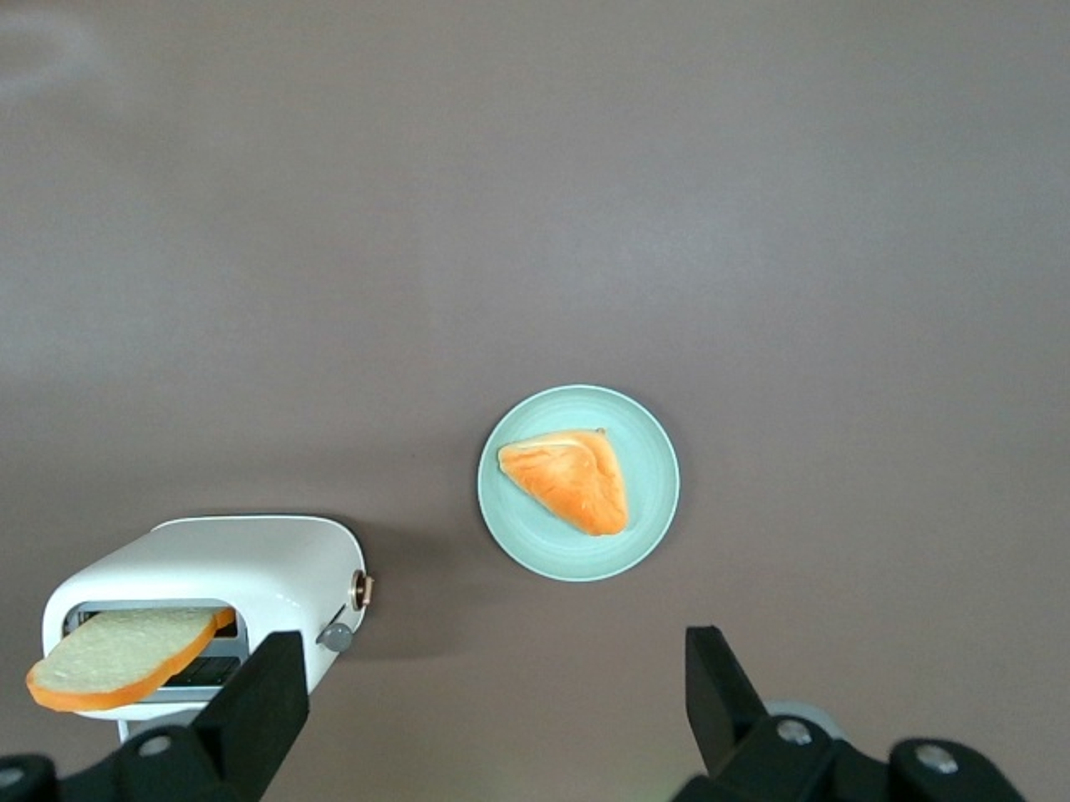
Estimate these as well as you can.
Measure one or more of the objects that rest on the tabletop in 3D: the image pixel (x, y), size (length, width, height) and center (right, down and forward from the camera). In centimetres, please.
light green plate: [529, 533], [19.6, 19.6, 1.7], [4.4, 8.4, 65.4] cm

